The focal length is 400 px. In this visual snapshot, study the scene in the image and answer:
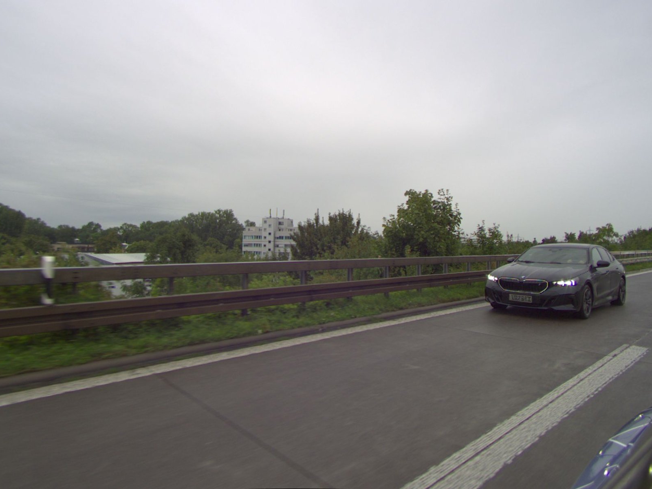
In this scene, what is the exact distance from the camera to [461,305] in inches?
394

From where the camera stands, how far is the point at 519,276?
888 cm

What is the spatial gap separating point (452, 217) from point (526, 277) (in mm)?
11381

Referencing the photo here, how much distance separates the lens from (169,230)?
24171 millimetres

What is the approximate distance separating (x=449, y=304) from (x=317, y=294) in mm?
3881

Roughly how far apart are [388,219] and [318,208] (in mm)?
7229

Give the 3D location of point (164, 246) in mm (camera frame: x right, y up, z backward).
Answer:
(-9780, -121, -23857)

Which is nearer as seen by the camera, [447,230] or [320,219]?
[447,230]

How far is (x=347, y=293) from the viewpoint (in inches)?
320

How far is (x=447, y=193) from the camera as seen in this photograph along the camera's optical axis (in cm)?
1992

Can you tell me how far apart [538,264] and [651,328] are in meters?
2.33

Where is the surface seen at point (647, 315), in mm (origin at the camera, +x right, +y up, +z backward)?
(6557, -1396, -8794)

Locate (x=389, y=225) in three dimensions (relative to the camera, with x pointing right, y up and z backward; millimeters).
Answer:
(2888, 827, -18772)

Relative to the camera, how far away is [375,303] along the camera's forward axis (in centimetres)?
863

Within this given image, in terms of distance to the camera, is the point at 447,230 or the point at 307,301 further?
the point at 447,230

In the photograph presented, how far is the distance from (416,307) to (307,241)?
14.8m

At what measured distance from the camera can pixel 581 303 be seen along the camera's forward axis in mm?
8262

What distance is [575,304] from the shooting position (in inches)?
328

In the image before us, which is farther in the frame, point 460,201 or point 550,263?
point 460,201

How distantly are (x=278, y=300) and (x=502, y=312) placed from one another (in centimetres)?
497

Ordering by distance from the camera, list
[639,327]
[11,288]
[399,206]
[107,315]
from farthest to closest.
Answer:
[107,315]
[399,206]
[639,327]
[11,288]

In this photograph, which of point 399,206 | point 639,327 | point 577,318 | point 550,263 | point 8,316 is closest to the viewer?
point 8,316

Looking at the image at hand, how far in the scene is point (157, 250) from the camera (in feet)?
82.6
